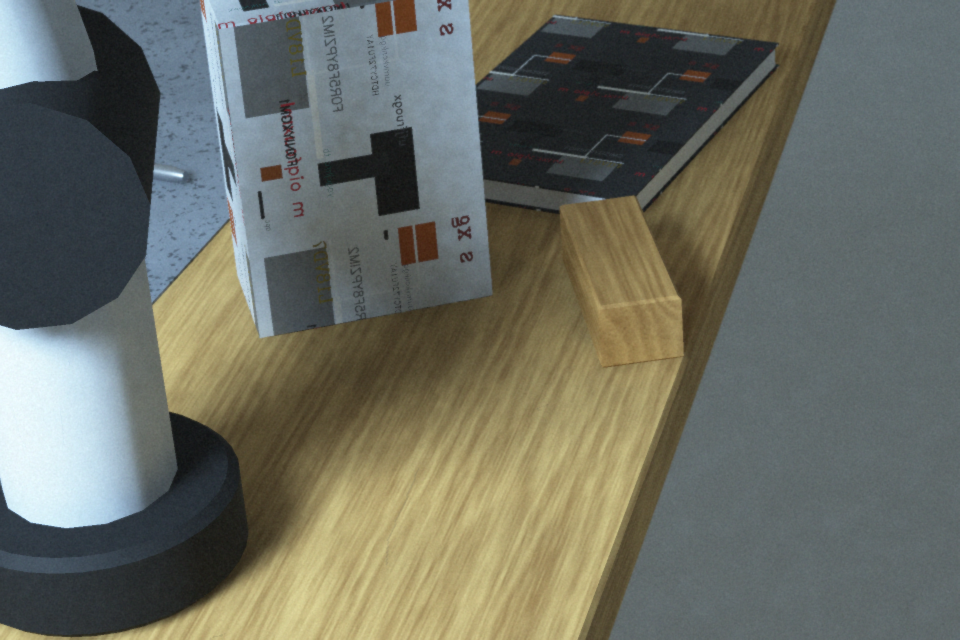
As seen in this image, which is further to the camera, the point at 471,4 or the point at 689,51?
the point at 471,4

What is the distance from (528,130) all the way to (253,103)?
0.720 ft

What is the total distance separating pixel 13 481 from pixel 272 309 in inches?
7.97

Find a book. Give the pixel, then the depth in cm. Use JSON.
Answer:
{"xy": [608, 109], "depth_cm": 128.4}

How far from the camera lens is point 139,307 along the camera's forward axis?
3.063 feet

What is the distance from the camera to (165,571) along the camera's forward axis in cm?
94.8

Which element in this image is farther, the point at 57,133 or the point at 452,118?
the point at 452,118

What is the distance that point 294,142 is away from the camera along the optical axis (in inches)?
43.19

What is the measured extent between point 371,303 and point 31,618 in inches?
9.92

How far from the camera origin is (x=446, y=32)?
1.090 meters

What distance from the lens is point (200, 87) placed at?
1.373 m

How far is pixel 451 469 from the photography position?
103.5cm

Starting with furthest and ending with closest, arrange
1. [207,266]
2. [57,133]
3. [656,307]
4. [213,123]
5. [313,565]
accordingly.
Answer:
[213,123], [207,266], [656,307], [313,565], [57,133]

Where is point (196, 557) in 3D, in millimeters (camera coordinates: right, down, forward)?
(-103, 87, 956)

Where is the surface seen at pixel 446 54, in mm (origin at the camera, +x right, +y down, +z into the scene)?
(-14, -111, 1095)

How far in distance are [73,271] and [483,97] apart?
1.482 ft

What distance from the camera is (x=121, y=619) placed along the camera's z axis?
0.948 meters

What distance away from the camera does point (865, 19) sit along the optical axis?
3361 mm
